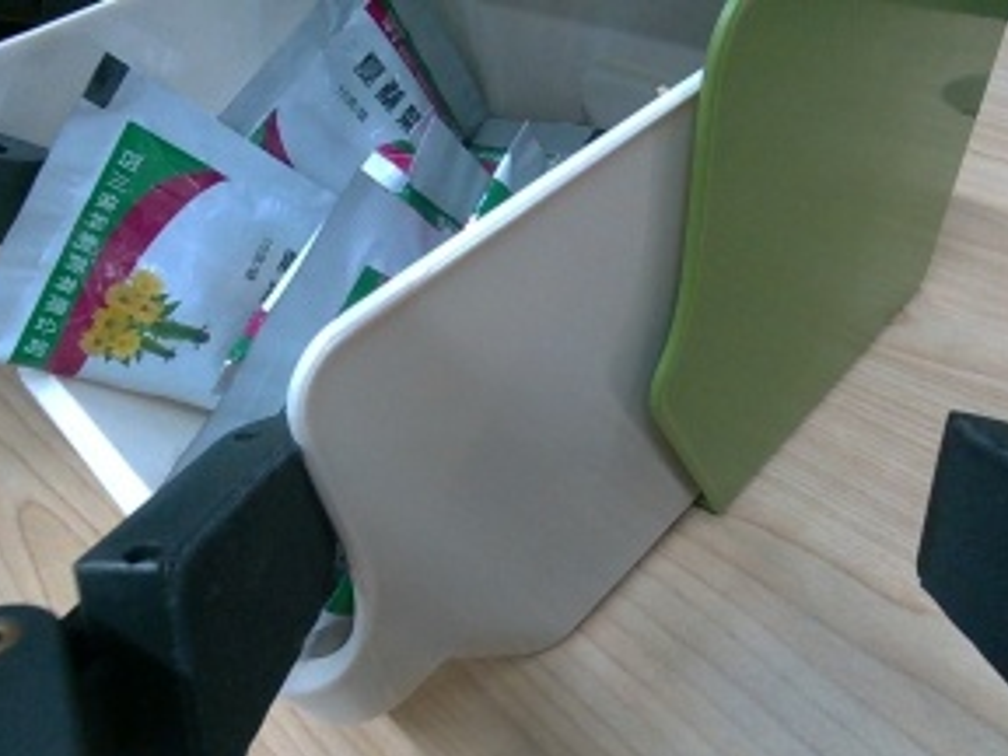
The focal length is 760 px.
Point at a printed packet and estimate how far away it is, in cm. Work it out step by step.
Position in the image: (169, 218)
Endpoints: (78, 375), (220, 126)
Size in the image = sqrt((220 - 78)^2 + (375 - 126)^2) = 287 px
Physical size ≈ 6.5 cm
Distance = focal length * physical size / size in the image = 760 * 6.5 / 287 = 17.2 cm
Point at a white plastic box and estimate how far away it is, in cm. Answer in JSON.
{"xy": [505, 484], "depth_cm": 11.0}
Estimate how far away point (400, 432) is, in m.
0.087
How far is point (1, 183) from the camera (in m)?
0.150
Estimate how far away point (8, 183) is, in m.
0.151
